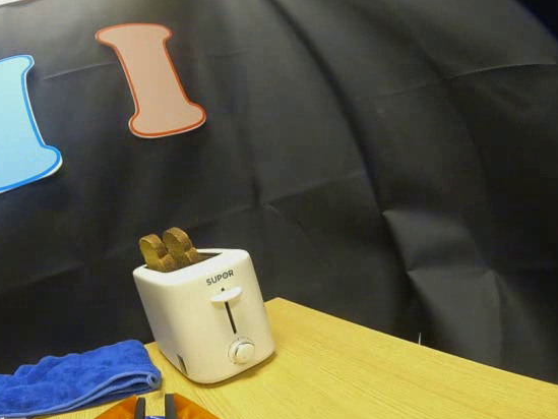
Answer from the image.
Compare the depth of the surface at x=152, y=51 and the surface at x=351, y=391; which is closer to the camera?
The surface at x=351, y=391
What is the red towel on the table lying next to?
The towel is blue, not red, and it lies next to the toaster.
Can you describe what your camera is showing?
A white toaster with two brown slices sticking out of it sits on a light wooden table beside a blue cloth, in front of a black fabric backdrop with two colourful cutouts on it.
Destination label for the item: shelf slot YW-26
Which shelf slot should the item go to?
Slot YW-26
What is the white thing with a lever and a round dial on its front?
It's a toaster.
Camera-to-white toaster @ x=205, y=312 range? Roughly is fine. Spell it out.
Thirty-four centimetres
